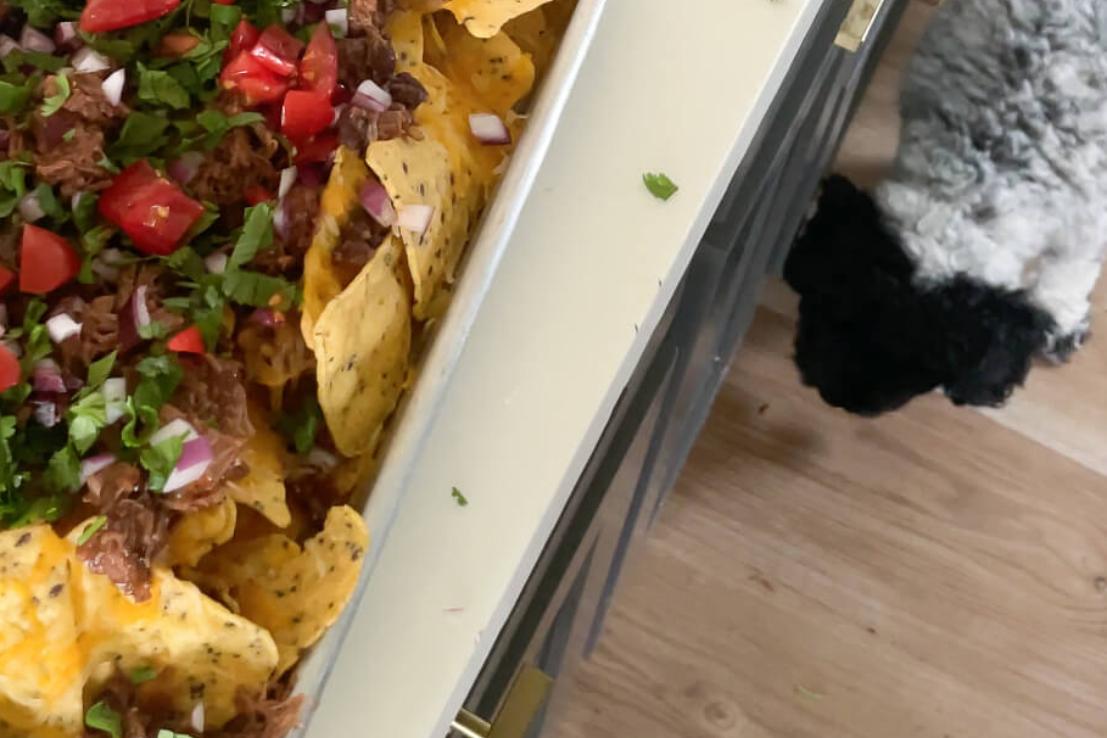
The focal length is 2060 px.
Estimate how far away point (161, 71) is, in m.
0.646
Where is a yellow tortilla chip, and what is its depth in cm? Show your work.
Position in the image: (365, 348)
Opposite edges: (350, 456), (386, 144)
Apparent span = sqrt((386 - 350)^2 + (456 - 144)^2) = 314 px
Actual span: about 9.4 cm
Distance from the camera = focal length * actual span / apparent span = 2060 * 9.4 / 314 = 61.7 cm
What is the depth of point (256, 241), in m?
0.624
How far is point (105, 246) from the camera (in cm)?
63.0
